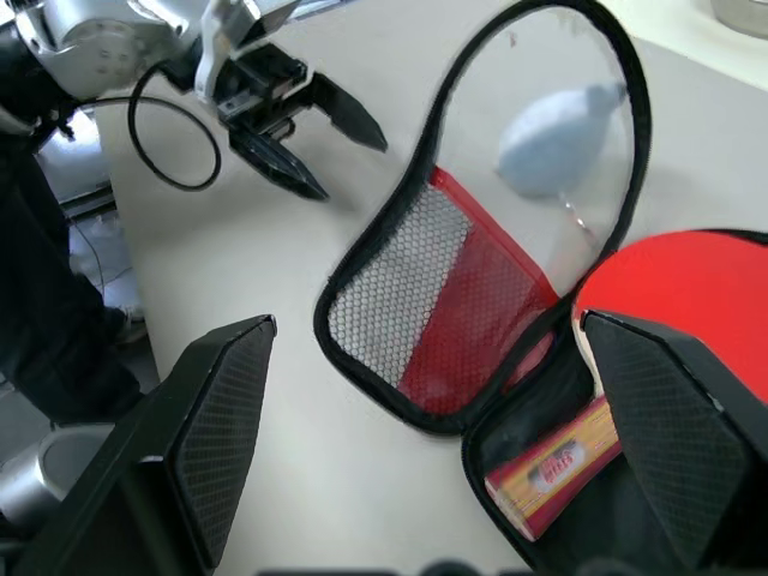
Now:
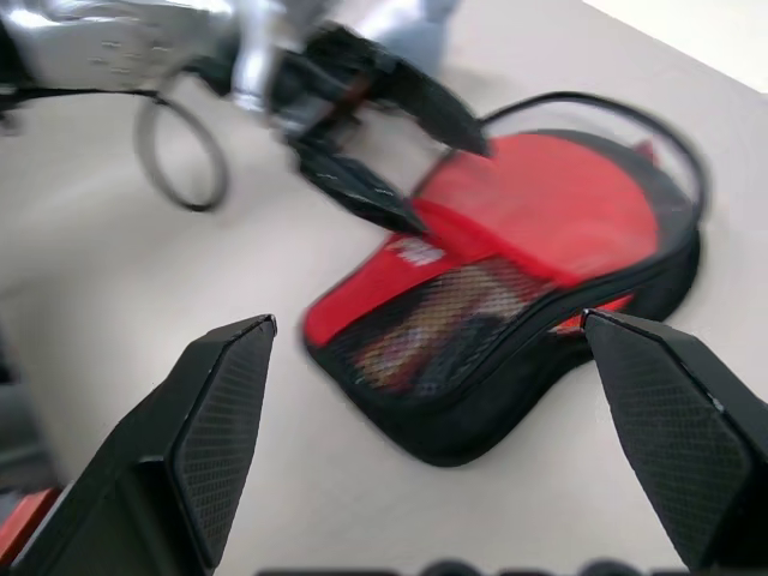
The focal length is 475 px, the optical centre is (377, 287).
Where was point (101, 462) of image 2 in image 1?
on the gripper
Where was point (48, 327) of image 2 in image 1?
hidden
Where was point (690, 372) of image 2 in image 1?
on the gripper
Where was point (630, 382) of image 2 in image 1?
on the gripper
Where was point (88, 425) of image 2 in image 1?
hidden
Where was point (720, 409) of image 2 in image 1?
on the gripper
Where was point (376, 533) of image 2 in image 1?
out of view
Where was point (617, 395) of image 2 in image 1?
on the gripper
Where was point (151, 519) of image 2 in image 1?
on the gripper
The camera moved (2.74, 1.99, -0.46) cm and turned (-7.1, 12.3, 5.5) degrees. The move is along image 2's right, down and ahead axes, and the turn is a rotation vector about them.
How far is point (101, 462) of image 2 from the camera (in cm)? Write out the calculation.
In image 1: it moves with the camera, so can't triangulate
Depth by eye ≈ 5.8 cm
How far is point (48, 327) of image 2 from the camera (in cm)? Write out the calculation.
In image 1: hidden, so can't triangulate
Depth by eye ≈ 28.6 cm
